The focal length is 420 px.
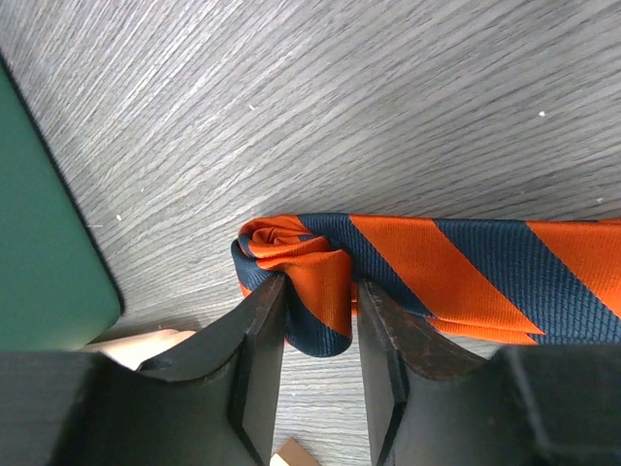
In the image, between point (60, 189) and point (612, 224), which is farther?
point (60, 189)

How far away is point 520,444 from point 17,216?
0.269 meters

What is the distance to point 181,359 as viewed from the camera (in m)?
0.076

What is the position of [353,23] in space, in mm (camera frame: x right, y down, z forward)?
(13, -61, 121)

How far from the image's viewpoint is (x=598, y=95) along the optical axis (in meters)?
0.094

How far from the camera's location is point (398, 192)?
134mm

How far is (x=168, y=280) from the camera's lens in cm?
23.7

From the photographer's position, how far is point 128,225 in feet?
0.786

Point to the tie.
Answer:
[499,277]

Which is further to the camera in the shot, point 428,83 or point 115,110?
point 115,110

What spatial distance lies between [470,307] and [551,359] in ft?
0.308

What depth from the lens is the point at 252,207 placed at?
0.175 meters

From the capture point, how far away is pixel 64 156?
0.251 metres

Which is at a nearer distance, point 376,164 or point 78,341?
point 376,164

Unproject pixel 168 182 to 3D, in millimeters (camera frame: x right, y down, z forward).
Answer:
(-67, -24, 202)

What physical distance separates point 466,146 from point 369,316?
0.055 metres

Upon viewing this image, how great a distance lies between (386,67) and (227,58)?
0.063m

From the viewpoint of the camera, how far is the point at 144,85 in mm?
185
